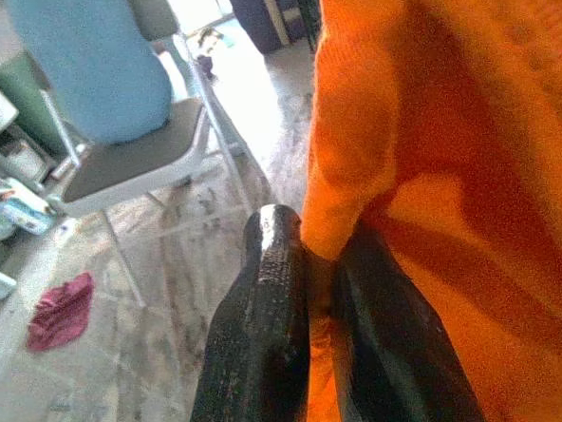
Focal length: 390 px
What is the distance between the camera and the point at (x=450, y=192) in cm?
8.8 cm
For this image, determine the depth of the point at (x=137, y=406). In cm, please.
95.4 cm
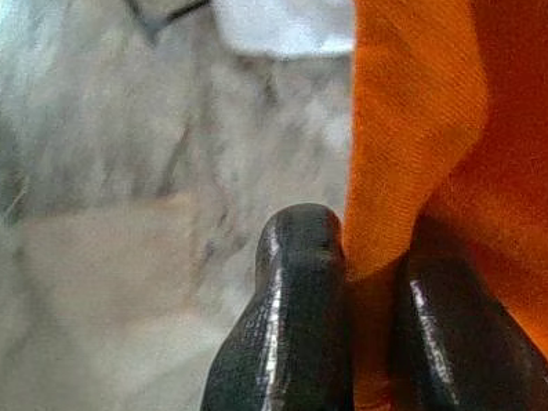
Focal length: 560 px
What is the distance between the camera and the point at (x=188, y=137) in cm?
102.9 cm
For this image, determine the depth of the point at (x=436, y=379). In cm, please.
6.0 cm
